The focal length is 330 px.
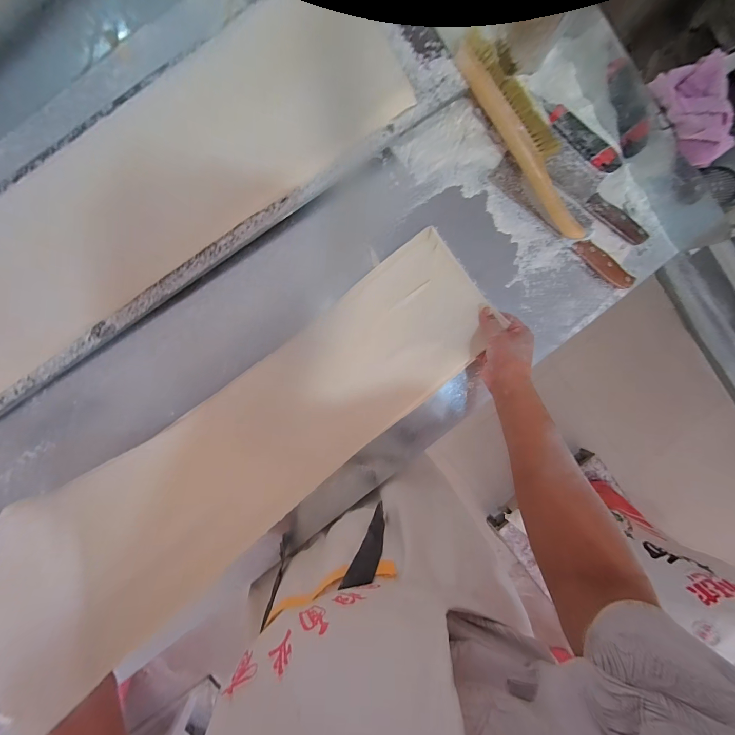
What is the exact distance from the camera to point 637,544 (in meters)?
1.006

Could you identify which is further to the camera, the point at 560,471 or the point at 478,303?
the point at 478,303

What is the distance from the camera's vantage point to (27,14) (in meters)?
0.446

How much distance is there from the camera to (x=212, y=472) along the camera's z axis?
1.641 ft

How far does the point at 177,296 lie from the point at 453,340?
0.455 m

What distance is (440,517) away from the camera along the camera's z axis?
1.709 feet

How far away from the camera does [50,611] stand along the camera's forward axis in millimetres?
361

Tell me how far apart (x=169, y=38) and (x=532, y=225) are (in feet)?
2.171

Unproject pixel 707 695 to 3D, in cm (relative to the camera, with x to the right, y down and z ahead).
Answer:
(17.0, 16.5, 16.7)

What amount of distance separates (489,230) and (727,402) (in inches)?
74.31

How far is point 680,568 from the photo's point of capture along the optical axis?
35.93 inches

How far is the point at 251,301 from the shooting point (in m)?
0.558

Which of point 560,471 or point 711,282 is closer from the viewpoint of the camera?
point 560,471

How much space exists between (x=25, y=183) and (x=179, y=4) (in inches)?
14.20

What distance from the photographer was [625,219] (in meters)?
0.558

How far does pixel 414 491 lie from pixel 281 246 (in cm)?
46.6

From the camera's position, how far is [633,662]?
195 mm

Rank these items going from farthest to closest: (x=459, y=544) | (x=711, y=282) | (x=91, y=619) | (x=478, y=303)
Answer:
(x=711, y=282), (x=478, y=303), (x=459, y=544), (x=91, y=619)

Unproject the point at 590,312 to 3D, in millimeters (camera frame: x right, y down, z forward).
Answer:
(395, -97, 590)

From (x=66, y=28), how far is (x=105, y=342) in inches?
17.51

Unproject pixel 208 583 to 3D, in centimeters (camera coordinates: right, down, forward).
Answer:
(-21.6, 29.3, 45.1)

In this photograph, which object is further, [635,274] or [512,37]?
[635,274]

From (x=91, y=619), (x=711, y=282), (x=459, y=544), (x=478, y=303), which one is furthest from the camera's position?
(x=711, y=282)
